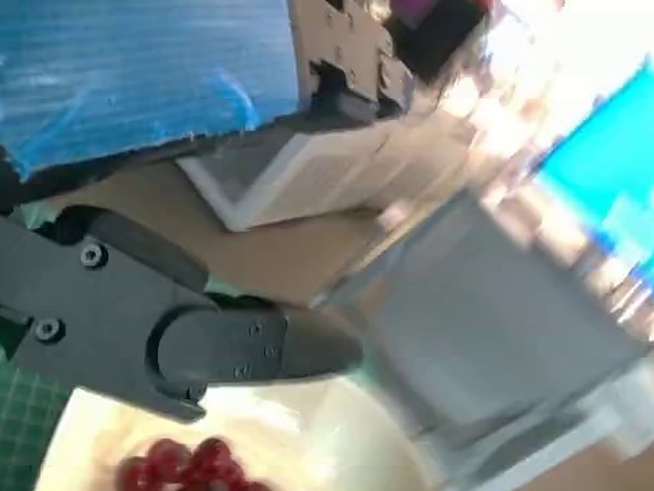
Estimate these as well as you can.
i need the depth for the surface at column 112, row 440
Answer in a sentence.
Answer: Relative to the camera, the surface at column 112, row 440 sits at a depth of 250 mm.
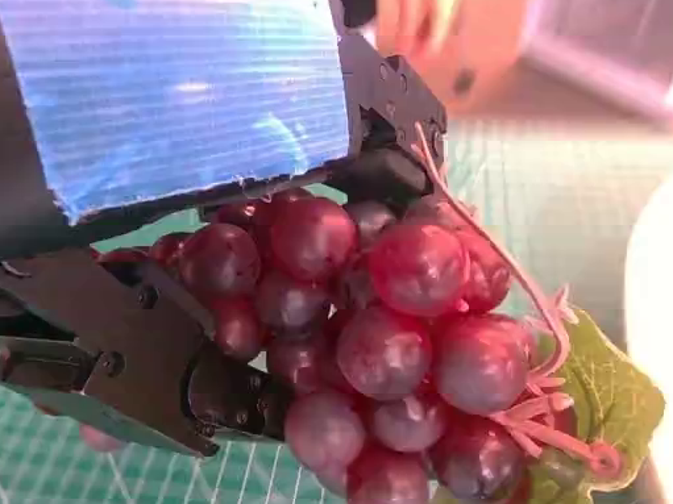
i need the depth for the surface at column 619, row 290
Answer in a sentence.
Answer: Relative to the camera, the surface at column 619, row 290 sits at a depth of 235 mm.
